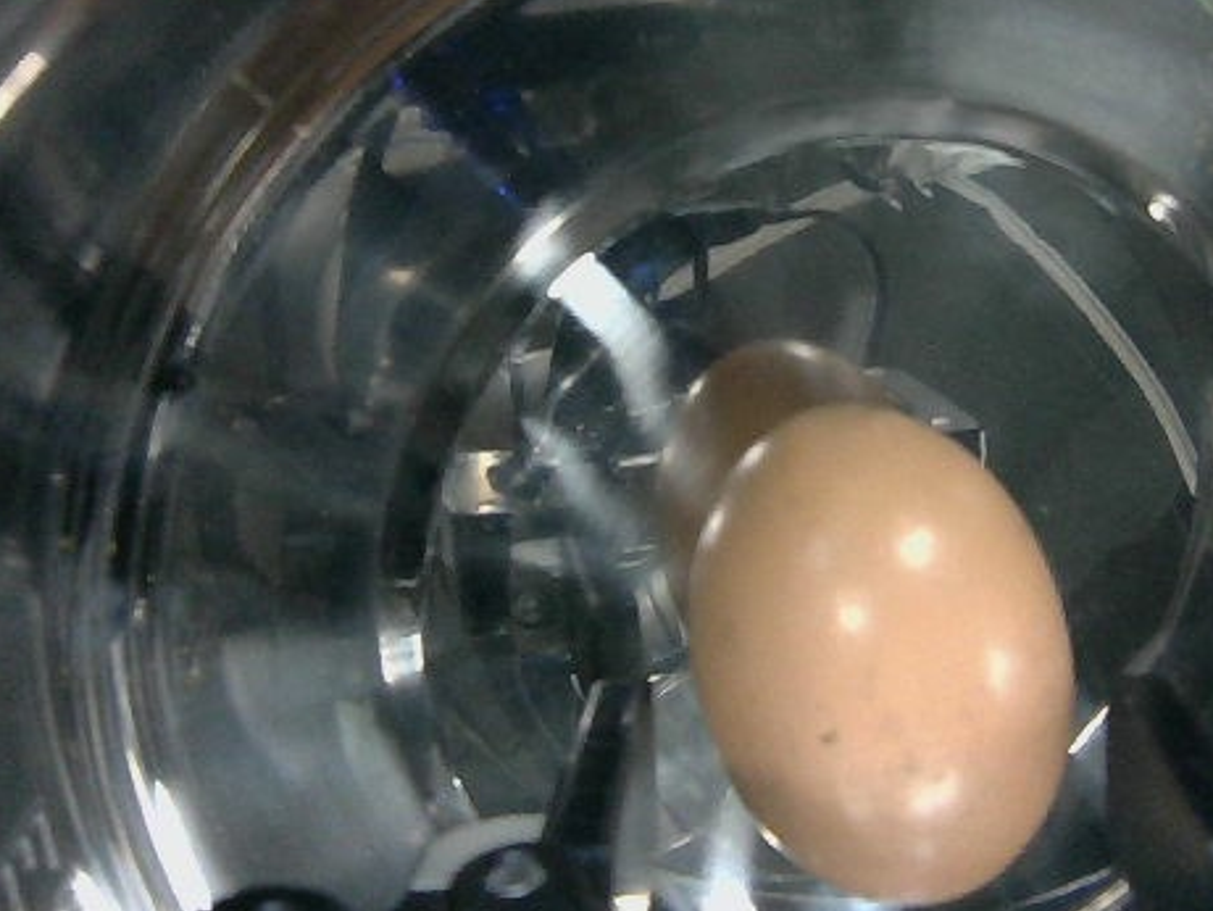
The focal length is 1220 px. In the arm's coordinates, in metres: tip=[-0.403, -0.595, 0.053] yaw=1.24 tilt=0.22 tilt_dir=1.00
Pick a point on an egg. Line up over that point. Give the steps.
Egg: pixel (882, 649)
Where the gripper would land: (875, 741)
Error right in the picture ≈ -0.007 m
Error up in the picture ≈ 0.025 m
Picture right, in the arm's axes = (cos(yaw), sin(yaw)) = (cos(1.24), sin(1.24)) = (0.325, 0.946)
Picture up, in the arm's axes = (-sin(yaw), cos(yaw)) = (-0.946, 0.325)
Move = error right * picture right + error up * picture up = -0.007 * (0.325, 0.946) + 0.025 * (-0.946, 0.325) = (-0.026, 0.002) m
New position = tip + move = (-0.403, -0.595) + (-0.026, 0.002) = (-0.429, -0.593) m
Distance to move = sqrt((-0.026)^2 + 0.002^2) = 0.026 m
Lined up already (within 0.02 m)? 0.026 >= 0.02, so no
